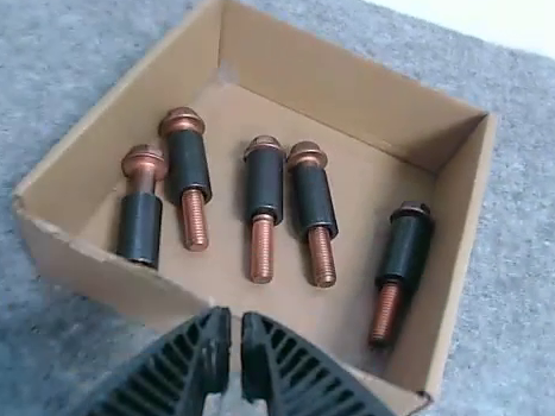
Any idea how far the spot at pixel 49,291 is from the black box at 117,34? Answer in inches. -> Not in view.
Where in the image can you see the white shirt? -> White shirt not visible.
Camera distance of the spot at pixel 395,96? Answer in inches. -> 10.8
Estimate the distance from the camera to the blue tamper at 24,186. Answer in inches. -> Not in view.
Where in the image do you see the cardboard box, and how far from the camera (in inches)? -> 354,73, 10.8 inches
